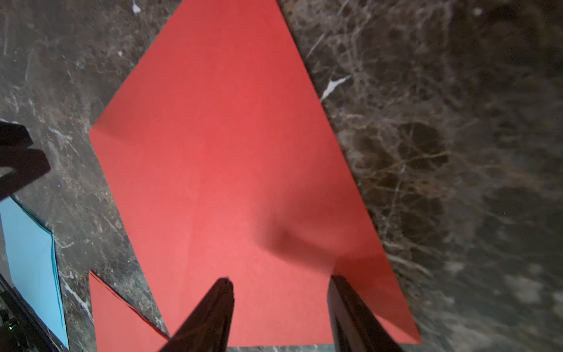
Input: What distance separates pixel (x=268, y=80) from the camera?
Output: 9.7 centimetres
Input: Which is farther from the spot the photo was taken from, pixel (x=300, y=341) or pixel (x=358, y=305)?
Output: pixel (x=300, y=341)
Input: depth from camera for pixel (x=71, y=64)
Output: 16.7 centimetres
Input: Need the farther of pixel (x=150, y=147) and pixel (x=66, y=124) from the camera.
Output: pixel (x=66, y=124)
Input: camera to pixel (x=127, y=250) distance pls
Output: 17.9 centimetres
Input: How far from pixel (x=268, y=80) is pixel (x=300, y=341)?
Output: 13.6 centimetres
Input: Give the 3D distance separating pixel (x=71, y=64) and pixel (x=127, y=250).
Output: 15.7 centimetres
